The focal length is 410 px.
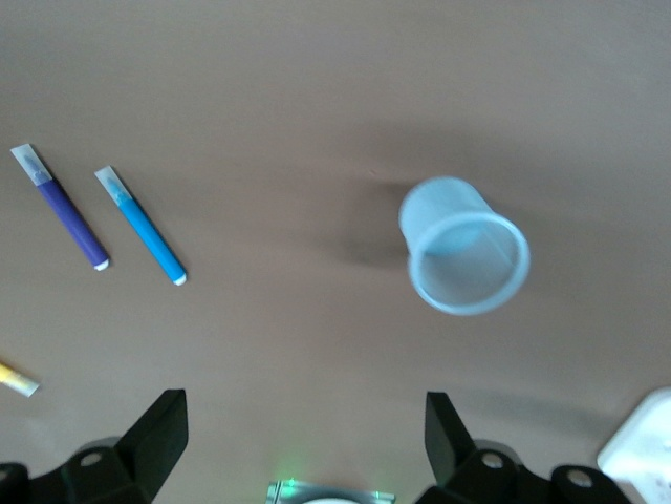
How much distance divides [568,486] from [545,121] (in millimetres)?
337

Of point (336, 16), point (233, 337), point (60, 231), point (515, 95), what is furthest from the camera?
point (233, 337)

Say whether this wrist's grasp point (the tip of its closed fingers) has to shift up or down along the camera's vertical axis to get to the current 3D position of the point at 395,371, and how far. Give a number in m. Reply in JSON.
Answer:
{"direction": "down", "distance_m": 0.084}

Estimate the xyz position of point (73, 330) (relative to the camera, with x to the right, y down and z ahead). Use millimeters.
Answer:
(-308, 89, 469)

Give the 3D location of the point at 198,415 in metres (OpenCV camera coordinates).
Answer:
(-0.186, 0.215, 0.538)

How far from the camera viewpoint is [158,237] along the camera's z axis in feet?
1.336

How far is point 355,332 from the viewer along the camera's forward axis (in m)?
0.468

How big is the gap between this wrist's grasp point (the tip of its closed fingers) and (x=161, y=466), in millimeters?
58

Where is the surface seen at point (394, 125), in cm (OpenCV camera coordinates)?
(5.0, -11.3, 35.6)

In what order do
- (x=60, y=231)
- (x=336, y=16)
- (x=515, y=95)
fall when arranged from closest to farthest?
(x=336, y=16) < (x=515, y=95) < (x=60, y=231)

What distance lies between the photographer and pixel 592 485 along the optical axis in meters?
0.092

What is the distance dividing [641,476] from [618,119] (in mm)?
500

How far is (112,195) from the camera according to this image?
38.1cm

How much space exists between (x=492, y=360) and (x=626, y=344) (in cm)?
15.7

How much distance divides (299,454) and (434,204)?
427 mm

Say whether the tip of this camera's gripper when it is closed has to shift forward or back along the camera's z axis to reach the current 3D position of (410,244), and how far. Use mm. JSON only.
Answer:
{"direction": "forward", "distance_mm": 170}

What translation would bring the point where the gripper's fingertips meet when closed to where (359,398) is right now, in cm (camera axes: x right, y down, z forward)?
(3.8, 12.6, 35.6)

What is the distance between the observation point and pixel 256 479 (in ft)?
1.983

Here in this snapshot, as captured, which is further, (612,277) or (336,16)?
(612,277)

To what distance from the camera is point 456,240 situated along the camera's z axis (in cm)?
40.6

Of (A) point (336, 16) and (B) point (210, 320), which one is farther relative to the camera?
(B) point (210, 320)

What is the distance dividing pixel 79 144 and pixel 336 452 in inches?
19.35

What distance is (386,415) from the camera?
53.5 centimetres

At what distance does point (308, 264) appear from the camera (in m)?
0.425

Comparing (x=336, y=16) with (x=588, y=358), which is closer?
(x=336, y=16)

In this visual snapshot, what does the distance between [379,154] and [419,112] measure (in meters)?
0.050

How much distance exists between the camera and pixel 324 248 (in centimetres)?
41.5
